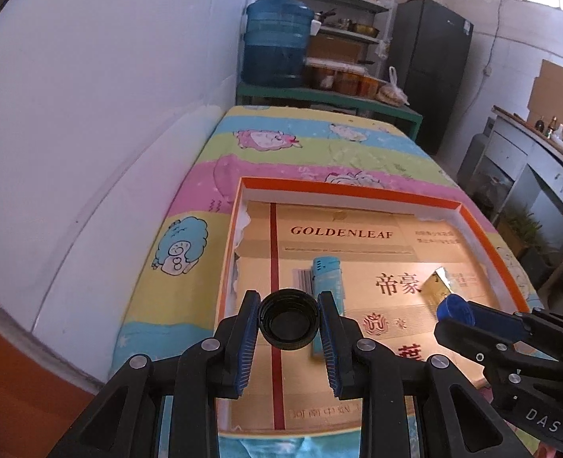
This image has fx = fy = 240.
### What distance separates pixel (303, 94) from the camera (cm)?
roughly 84.7 centimeters

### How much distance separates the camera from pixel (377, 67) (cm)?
roughly 158.4 centimeters

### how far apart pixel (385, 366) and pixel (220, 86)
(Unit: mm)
roughly 623 millimeters

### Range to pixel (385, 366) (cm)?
roughly 6.4 centimeters

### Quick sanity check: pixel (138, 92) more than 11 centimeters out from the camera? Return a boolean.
true

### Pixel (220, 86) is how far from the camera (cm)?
roughly 51.3 centimeters

